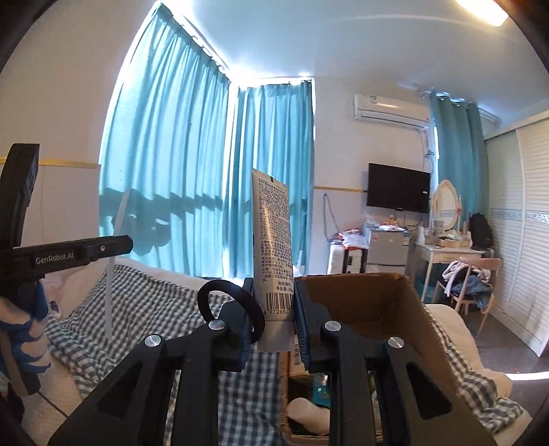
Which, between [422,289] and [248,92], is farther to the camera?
[248,92]

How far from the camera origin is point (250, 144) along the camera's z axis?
2313 mm

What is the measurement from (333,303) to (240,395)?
0.254m

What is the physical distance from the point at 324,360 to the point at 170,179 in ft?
5.008

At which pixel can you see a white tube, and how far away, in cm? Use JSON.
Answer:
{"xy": [273, 247], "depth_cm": 11.0}

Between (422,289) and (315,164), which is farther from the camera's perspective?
(315,164)

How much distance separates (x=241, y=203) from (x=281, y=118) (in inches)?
43.47

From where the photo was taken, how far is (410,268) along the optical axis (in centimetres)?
188.5

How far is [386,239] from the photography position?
1677mm

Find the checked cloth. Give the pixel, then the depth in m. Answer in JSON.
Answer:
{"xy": [137, 295], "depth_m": 0.514}

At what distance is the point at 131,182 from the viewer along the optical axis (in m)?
1.021

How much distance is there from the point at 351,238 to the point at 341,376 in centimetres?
190.6

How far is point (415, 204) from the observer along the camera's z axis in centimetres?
187.0

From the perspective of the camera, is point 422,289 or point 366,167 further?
point 366,167

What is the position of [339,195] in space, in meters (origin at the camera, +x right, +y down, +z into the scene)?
(0.674, -0.358, 2.106)

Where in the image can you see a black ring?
[232, 309]

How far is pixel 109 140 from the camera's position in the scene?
782 mm

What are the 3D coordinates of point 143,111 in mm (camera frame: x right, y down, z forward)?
(-803, -732, 979)

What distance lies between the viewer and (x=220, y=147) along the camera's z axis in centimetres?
211.5

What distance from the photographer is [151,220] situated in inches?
46.08
